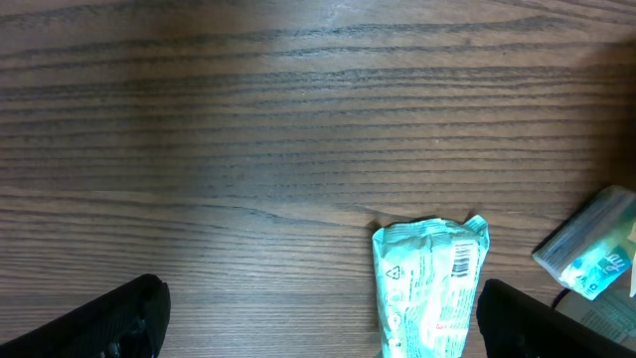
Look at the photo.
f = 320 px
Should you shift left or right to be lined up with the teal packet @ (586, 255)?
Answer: Right.
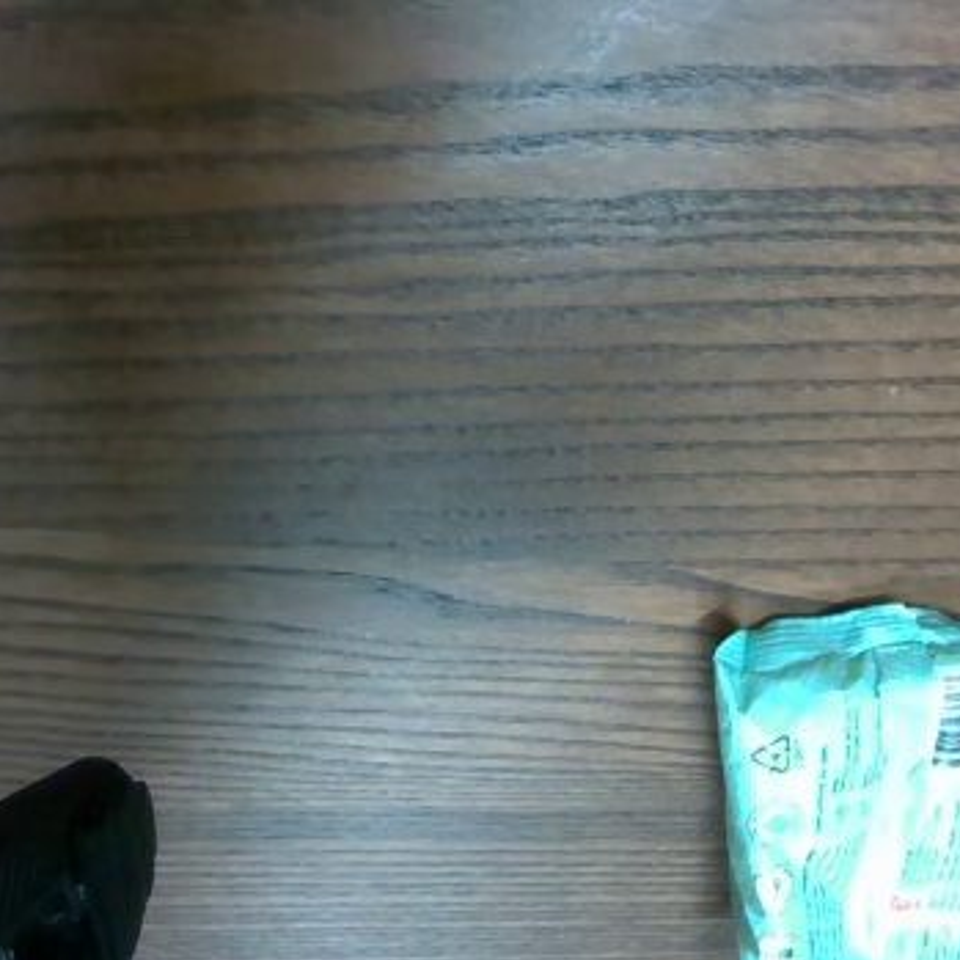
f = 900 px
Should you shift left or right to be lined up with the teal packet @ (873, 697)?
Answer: Right.
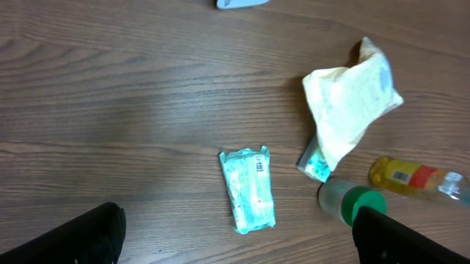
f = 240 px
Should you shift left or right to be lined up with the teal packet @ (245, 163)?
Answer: Right.
